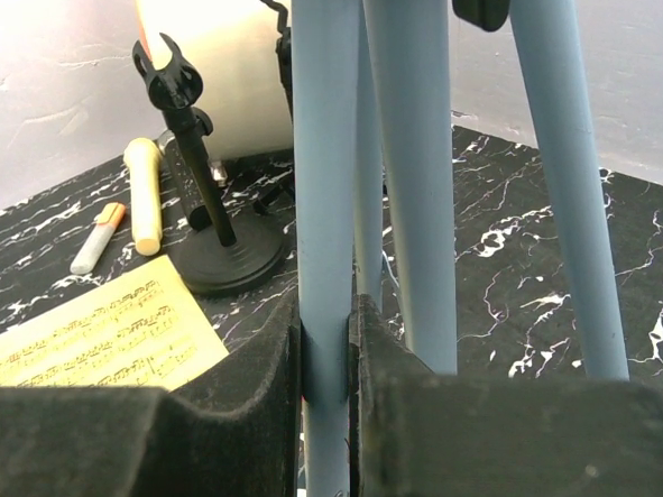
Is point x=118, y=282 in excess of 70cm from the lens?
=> No.
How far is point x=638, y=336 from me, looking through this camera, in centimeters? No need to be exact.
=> About 35cm.
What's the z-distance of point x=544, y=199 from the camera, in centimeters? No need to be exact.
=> About 50cm.
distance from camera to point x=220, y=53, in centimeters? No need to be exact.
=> About 50cm.
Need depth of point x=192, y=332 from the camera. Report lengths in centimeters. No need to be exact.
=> About 44cm.
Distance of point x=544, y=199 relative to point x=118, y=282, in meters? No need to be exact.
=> About 0.45m.
